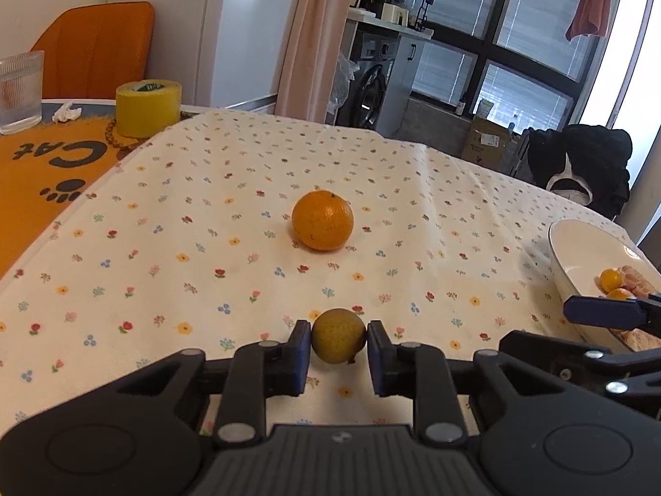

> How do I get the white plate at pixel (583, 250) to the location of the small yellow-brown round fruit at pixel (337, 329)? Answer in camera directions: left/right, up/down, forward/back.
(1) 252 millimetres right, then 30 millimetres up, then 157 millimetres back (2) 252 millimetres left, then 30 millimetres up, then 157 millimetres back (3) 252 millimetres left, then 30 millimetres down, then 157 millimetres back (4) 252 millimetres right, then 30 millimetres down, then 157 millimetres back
(3) 252 millimetres left, then 30 millimetres down, then 157 millimetres back
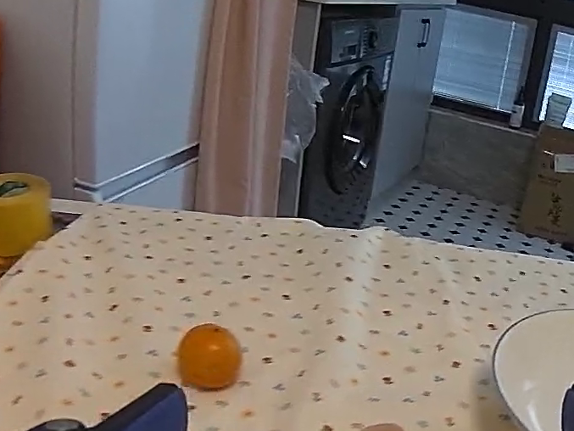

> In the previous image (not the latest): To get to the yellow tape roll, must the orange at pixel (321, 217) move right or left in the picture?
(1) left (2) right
(1) left
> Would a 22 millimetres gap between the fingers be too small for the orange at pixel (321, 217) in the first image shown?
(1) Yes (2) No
(1) Yes
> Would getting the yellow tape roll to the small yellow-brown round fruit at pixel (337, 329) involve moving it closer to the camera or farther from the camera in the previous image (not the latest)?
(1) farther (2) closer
(2) closer
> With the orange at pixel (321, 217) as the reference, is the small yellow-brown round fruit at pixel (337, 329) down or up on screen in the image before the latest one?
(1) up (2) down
(2) down
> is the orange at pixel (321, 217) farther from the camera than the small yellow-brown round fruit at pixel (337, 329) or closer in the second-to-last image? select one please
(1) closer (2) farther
(2) farther
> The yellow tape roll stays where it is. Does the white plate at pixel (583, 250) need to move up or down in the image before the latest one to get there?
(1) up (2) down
(1) up
